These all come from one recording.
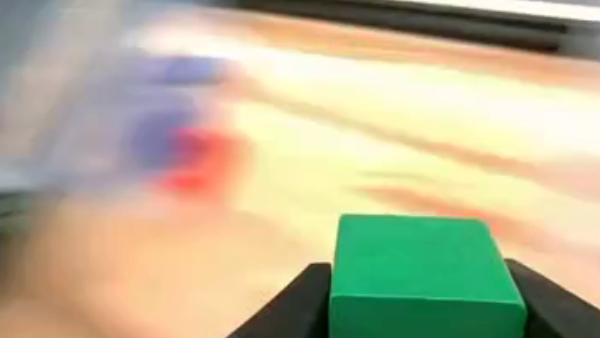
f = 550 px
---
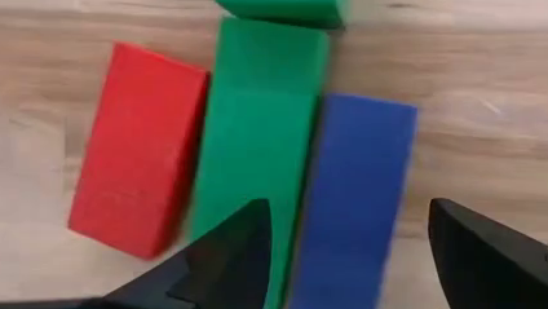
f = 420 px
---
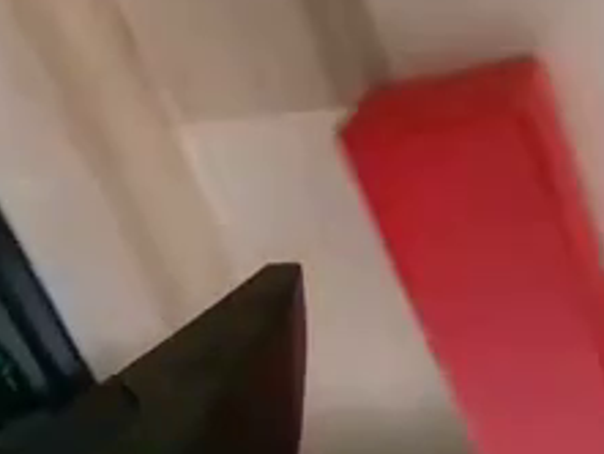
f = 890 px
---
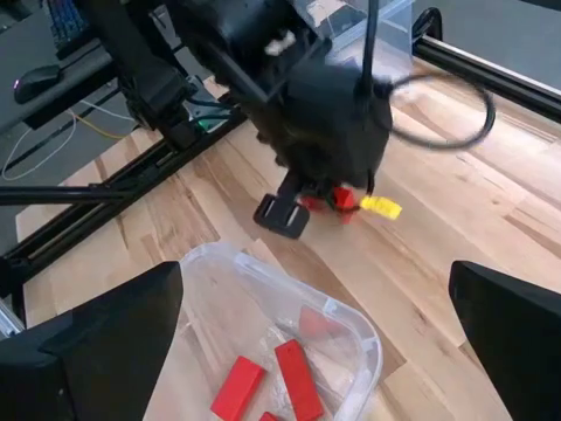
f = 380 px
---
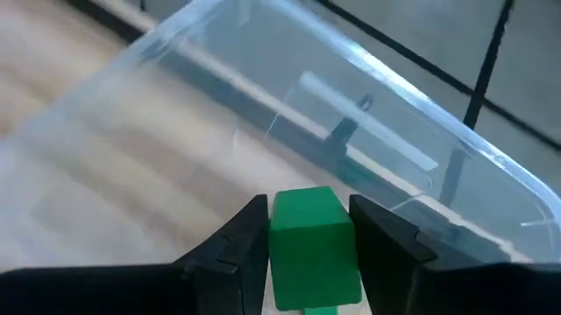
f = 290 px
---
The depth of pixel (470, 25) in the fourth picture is 184.0 cm.
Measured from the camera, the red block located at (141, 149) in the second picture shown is 13.1 cm away.
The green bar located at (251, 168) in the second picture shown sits 12.3 cm from the camera.
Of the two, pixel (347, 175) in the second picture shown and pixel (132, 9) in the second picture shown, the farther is pixel (132, 9) in the second picture shown.
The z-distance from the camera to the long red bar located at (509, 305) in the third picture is 13.8 cm.
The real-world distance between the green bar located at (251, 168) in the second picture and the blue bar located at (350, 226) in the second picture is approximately 3.3 cm.
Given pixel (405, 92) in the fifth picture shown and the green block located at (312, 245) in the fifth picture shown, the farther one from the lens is pixel (405, 92) in the fifth picture shown.
